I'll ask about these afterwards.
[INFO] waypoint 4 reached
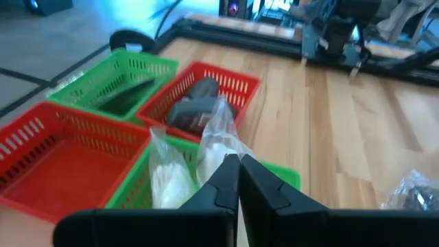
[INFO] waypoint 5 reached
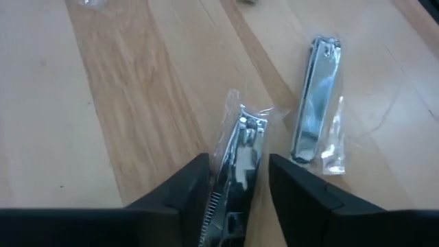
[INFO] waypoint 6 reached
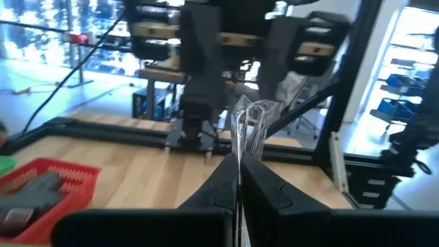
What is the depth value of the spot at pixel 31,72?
394.7 cm
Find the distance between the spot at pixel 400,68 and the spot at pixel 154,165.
454.0 cm
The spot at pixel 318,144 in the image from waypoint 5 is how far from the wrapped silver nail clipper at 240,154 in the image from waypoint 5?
3.8 cm
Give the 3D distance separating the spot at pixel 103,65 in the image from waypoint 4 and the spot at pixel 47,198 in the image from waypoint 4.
20.3 cm
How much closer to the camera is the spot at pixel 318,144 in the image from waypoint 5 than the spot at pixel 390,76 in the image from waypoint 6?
354.9 cm
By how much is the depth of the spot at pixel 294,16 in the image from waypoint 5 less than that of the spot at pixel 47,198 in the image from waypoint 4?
10.4 cm
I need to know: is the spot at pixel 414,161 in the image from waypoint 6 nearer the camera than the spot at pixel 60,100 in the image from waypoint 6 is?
yep
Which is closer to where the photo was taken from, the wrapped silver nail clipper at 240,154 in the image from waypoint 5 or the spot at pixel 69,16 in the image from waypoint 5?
the wrapped silver nail clipper at 240,154 in the image from waypoint 5
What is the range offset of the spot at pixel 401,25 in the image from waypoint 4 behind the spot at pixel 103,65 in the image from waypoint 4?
126.3 cm
